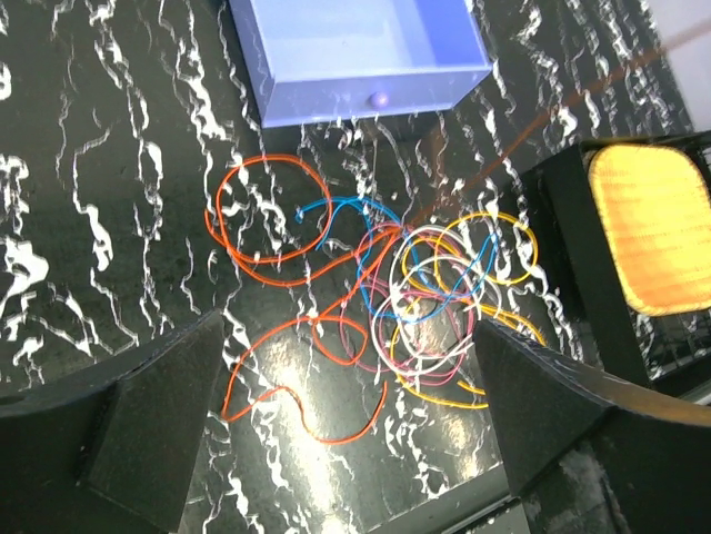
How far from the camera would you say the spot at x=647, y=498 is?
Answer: 2.5 inches
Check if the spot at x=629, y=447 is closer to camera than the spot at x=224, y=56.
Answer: yes
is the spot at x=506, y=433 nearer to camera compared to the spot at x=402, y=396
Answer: yes
